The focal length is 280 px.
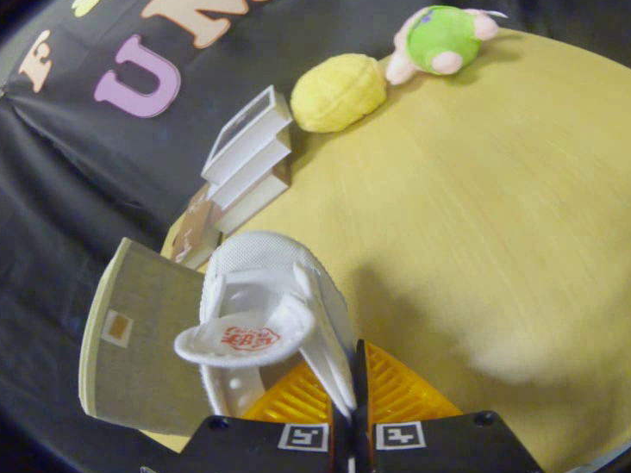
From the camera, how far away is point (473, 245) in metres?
0.186

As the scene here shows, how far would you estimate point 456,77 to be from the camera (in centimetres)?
31.3

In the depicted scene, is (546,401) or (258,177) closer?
(546,401)

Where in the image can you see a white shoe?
[272, 306]

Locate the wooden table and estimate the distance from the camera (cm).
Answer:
[527, 221], 16.2 cm

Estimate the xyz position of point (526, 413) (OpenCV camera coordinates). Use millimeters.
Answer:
(115, 119, 95)

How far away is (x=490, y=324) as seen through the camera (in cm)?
14.7

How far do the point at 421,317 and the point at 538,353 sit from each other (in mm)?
91

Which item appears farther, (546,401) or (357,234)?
(357,234)

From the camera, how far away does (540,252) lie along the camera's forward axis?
0.473 ft

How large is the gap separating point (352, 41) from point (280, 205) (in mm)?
600

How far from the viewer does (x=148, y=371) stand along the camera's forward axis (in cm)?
23.3

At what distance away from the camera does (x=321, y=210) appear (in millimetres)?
348

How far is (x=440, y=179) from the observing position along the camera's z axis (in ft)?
0.795

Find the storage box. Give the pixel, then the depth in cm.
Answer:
(138, 340), 24.7 cm

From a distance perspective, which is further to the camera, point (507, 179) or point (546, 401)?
point (507, 179)

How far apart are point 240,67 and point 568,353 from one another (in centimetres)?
96.9

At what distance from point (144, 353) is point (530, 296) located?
35.8 centimetres

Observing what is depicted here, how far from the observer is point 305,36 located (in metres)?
0.596

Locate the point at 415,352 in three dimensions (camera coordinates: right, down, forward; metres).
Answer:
(0.068, 0.094, 0.173)
